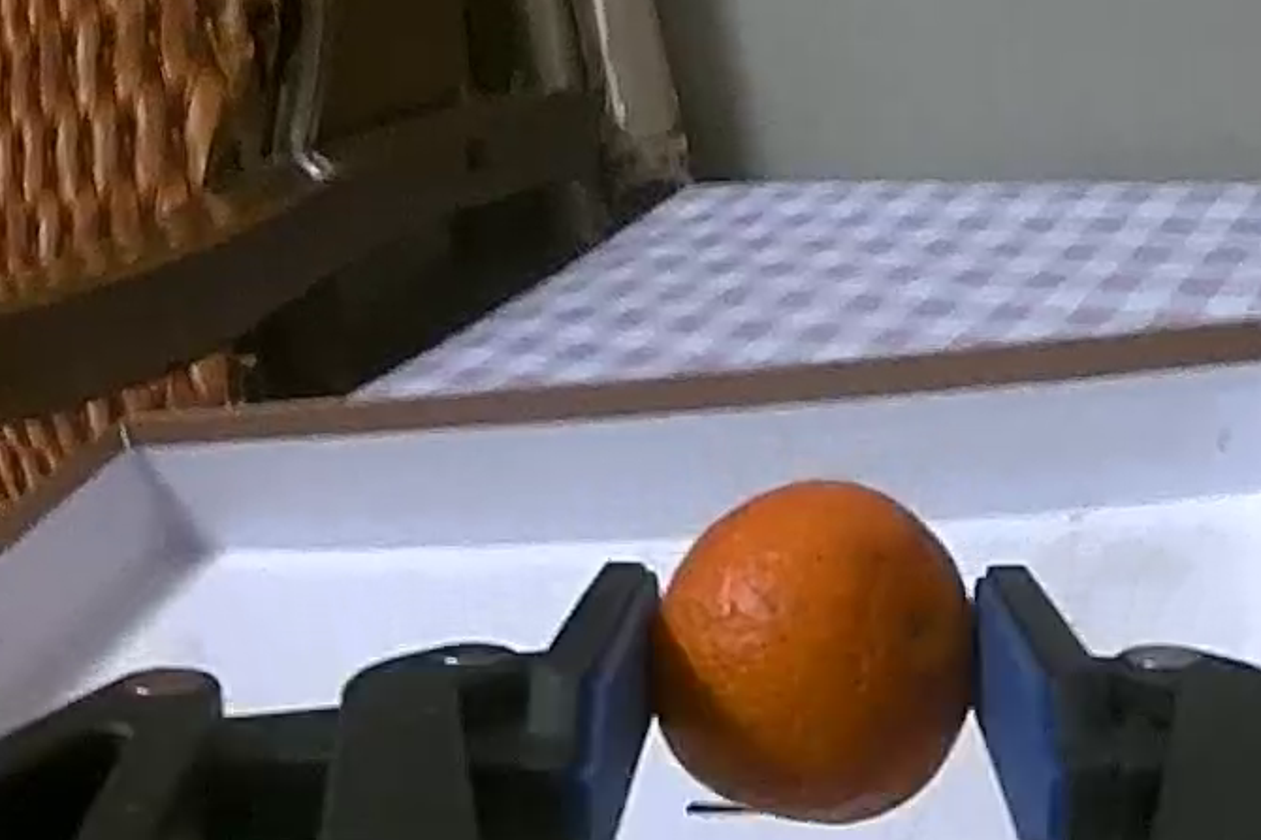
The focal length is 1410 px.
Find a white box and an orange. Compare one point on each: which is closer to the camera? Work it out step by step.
White box: at (281, 545), depth ~ 37.1 cm
Orange: at (814, 637), depth ~ 12.4 cm
Comparison: 12.4 < 37.1
Answer: orange
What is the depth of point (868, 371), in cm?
32.7
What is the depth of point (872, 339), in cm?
46.7
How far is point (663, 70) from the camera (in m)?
0.714
